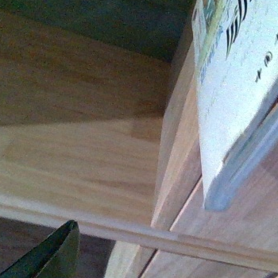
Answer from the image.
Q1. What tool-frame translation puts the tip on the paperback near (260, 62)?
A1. right: 1.8 centimetres / up: 4.6 centimetres / forward: 2.9 centimetres

